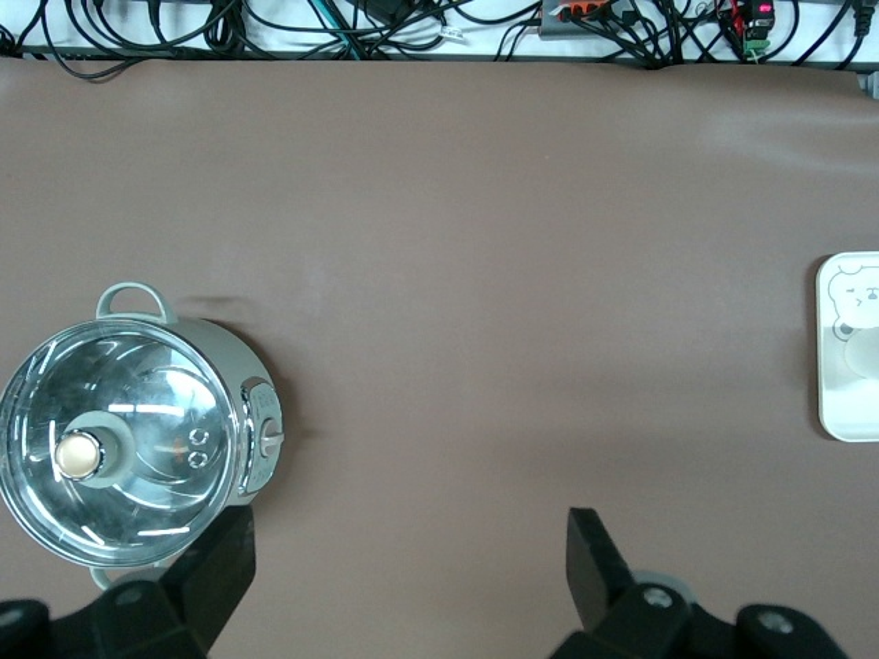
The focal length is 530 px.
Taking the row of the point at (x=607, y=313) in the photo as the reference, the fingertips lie below it.
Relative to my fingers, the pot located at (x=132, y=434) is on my left.
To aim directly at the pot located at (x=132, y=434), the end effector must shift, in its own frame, down.
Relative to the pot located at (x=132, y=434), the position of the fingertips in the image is lower.
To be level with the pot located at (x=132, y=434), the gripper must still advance 318 mm.
